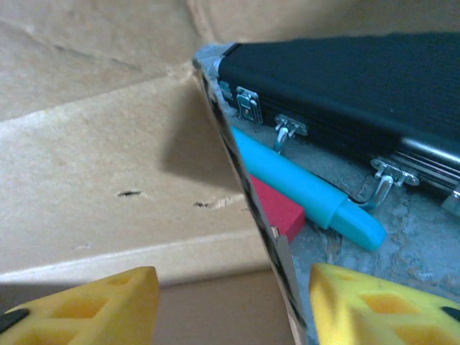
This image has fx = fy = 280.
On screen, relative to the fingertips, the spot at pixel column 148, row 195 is higher.
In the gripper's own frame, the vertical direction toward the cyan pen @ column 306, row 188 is down.
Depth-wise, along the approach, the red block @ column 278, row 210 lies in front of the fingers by 112 millimetres.
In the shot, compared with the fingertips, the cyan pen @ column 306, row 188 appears higher.
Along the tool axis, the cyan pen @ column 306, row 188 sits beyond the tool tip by 121 millimetres.
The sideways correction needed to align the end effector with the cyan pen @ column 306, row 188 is 58 millimetres to the right.
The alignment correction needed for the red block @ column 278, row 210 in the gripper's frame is 36 millimetres to the right and 45 millimetres down.
